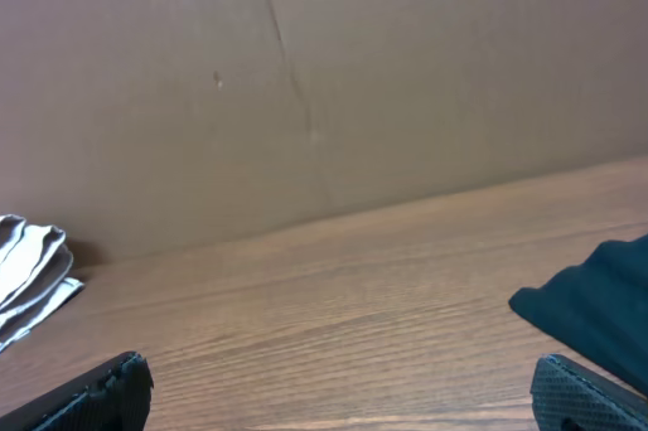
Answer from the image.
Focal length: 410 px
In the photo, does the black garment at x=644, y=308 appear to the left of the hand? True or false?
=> false
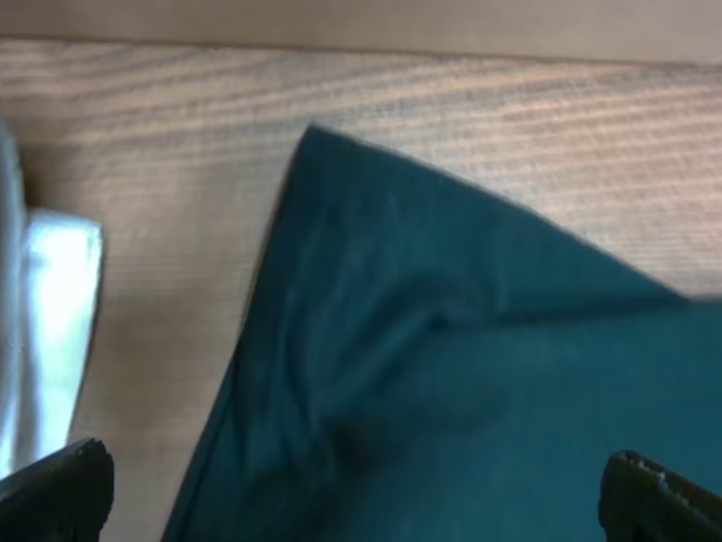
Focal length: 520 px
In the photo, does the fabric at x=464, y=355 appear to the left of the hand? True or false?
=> false
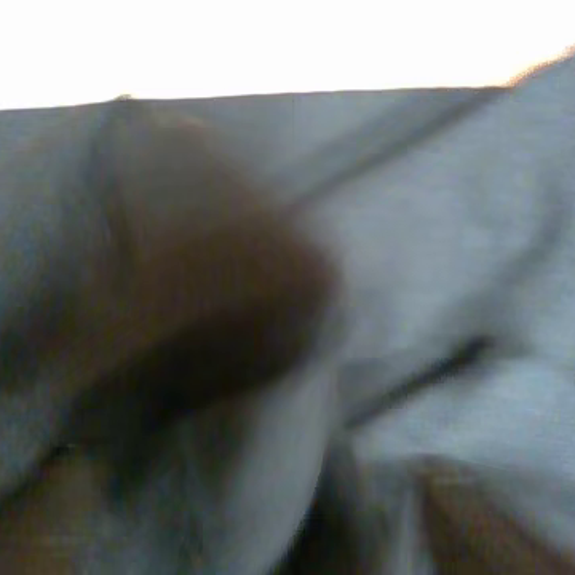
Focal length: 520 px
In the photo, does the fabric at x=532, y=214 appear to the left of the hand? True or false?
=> false
